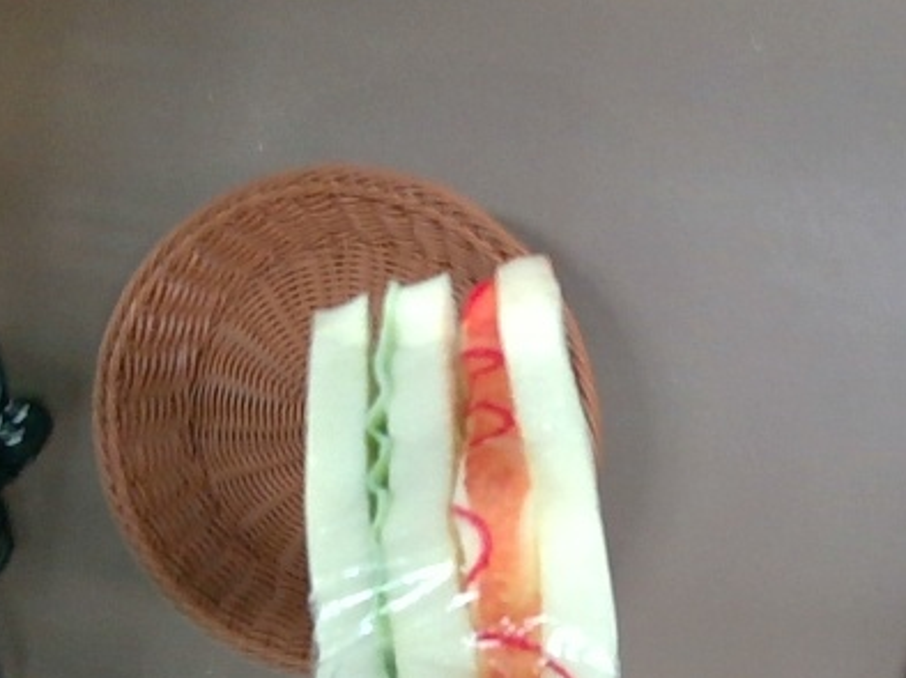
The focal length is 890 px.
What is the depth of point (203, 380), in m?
0.540
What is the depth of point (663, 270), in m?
0.528
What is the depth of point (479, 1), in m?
0.516
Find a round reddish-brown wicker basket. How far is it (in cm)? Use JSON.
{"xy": [203, 357], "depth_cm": 53.8}
